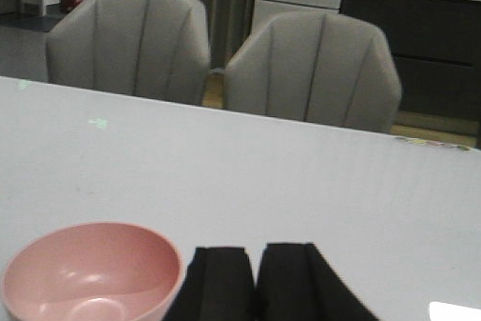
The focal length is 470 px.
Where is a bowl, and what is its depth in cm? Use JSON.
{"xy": [89, 290], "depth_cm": 40.5}
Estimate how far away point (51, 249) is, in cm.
39.3
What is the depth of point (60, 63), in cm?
130.3
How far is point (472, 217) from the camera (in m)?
0.630
